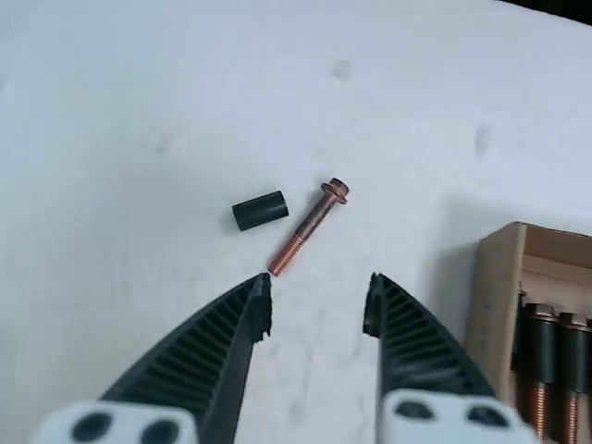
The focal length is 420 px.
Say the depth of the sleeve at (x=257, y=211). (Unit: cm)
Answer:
27 cm
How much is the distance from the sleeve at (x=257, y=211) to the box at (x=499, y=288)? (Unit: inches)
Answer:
6 in
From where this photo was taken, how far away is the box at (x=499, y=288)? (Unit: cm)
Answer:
23 cm
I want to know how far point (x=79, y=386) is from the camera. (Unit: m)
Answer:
0.25 m
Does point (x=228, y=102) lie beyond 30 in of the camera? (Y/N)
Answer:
N
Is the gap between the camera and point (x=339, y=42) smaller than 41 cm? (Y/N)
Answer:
Y
